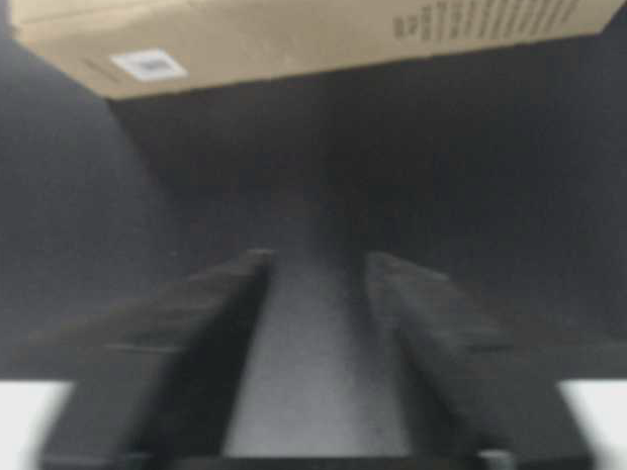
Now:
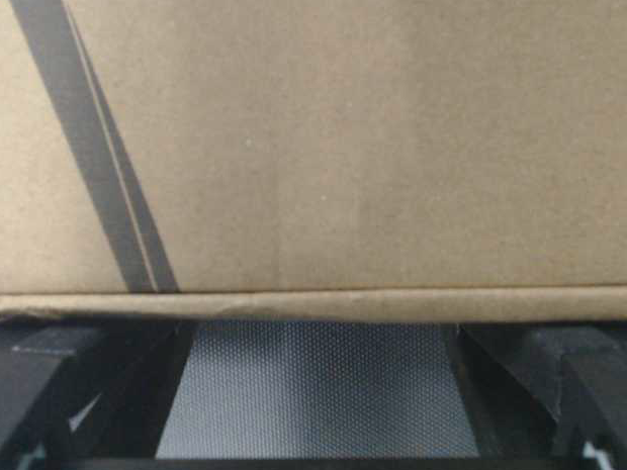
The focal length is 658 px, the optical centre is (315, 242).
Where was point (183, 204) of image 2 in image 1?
out of view
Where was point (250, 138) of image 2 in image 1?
out of view
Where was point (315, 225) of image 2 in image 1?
out of view
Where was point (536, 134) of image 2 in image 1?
out of view
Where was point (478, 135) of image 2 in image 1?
out of view
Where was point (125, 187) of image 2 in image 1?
out of view
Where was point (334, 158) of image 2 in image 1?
out of view
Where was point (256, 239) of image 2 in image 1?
out of view
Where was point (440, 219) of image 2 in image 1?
out of view
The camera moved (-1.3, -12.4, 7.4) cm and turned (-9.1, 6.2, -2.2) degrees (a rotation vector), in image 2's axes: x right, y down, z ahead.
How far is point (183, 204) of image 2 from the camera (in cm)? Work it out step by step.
Match in image 1: out of view, so can't triangulate
Depth by eye ≈ 9.5 cm
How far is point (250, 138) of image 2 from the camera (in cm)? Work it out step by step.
Match in image 1: out of view, so can't triangulate
Depth by eye ≈ 9.1 cm
